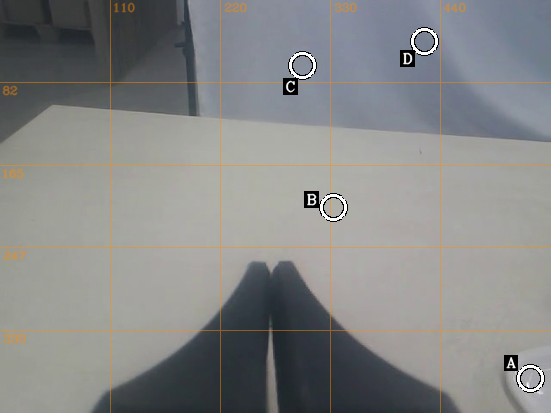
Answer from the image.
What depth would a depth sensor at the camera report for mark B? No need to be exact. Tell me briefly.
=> Maybe 48cm.
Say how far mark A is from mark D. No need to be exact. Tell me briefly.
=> Around 72cm.
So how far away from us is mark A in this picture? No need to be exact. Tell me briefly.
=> Somewhere near 30cm.
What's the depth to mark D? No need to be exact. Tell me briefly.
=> Depth: 87cm.
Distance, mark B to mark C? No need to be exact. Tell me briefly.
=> About 51cm.
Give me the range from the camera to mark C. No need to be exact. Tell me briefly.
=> Depth: 90cm.
